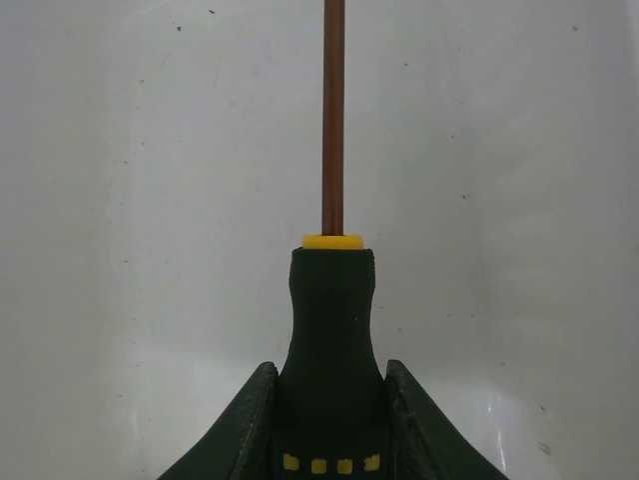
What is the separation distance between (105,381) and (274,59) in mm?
136

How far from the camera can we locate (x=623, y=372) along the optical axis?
0.426 feet

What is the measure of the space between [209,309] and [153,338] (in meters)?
0.02

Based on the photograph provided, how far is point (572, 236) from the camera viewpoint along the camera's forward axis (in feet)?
0.44

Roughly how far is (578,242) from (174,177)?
147mm

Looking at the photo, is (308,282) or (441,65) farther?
(441,65)

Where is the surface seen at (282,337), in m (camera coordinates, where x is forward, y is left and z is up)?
(0.139, 0.015, -0.034)

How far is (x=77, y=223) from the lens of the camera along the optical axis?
0.498ft

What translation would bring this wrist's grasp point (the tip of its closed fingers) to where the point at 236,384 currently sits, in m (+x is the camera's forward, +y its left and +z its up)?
(0.045, 0.033, -0.017)

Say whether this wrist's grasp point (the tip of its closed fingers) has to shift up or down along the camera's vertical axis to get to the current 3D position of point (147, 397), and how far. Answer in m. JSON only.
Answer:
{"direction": "down", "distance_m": 0.022}

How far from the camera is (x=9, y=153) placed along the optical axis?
6.18 inches

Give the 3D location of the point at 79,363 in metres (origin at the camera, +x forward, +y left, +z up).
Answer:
(0.148, 0.093, -0.047)

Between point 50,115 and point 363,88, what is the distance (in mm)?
126

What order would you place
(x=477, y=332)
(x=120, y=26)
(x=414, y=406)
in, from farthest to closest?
(x=120, y=26) → (x=477, y=332) → (x=414, y=406)

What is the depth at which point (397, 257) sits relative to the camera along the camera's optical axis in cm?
13.8

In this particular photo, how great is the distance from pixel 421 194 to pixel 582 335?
0.238ft

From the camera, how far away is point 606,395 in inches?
5.11

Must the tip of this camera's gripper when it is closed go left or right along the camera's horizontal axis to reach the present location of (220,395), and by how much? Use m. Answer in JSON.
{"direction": "left", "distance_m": 0.039}

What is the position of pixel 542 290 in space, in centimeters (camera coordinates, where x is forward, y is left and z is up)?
(13.4, -7.6, -1.7)

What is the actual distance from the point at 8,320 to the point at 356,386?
0.15 metres

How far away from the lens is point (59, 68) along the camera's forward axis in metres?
0.16

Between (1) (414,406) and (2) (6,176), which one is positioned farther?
(2) (6,176)

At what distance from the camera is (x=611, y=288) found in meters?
0.13

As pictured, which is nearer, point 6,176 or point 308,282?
point 308,282

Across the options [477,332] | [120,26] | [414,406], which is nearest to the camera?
[414,406]

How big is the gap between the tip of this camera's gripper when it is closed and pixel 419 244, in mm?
62

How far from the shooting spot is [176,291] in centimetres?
14.3
